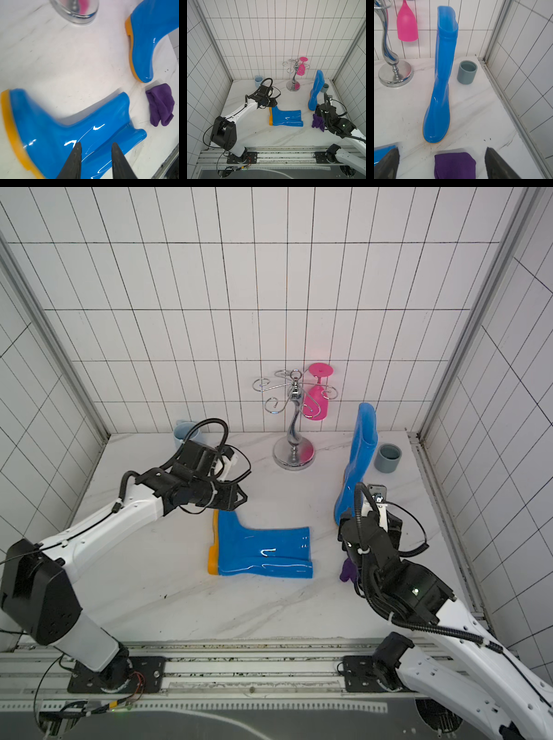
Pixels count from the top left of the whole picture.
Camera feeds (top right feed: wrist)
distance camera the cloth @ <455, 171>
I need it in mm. I'd say 277 mm.
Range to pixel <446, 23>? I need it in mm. 220 mm or so.
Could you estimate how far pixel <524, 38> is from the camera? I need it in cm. Depth: 48.0 cm.
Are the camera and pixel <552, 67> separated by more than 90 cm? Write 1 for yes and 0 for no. 0
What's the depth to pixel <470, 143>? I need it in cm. Looks like 36.7 cm.
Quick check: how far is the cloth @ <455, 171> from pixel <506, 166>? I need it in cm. They're about 24.9 cm apart.
